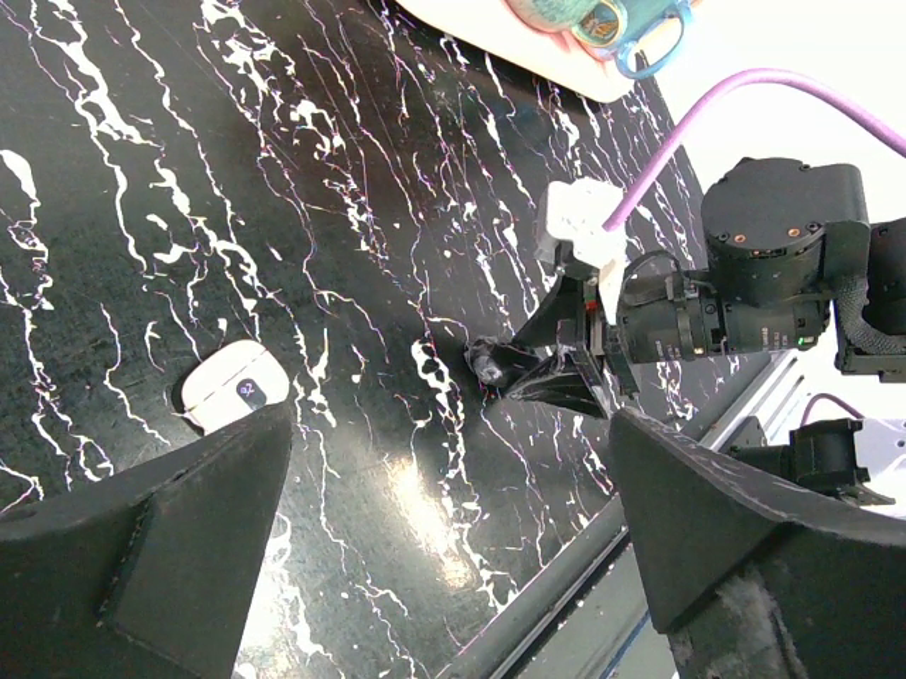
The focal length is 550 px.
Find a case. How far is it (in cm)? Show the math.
Position in the image: (234, 385)
Opposite edges: (183, 405), (277, 363)
Size in the image = sqrt((277 - 183)**2 + (405 - 363)**2) = 103 px
Real size ~ 5.3 cm
Distance from the camera = focal length * real size / size in the image = 550 * 5.3 / 103 = 28.3 cm
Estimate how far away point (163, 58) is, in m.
0.337
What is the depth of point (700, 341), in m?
0.327
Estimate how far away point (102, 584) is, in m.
0.070
